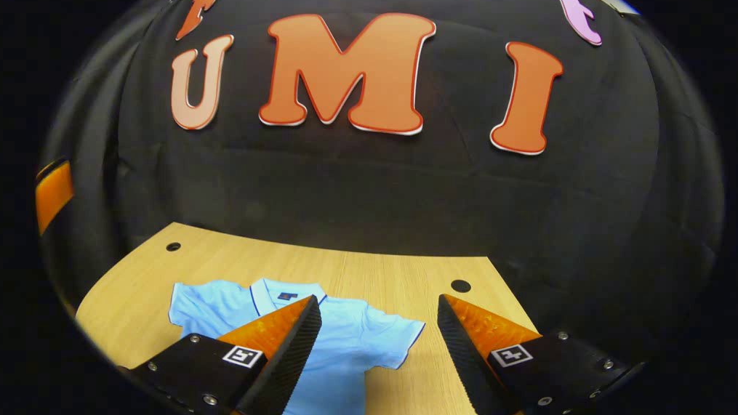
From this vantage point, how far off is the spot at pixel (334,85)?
about 40.3 cm
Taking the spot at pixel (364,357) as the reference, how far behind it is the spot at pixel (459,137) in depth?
about 13.5 cm
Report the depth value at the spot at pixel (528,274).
about 57.4 cm
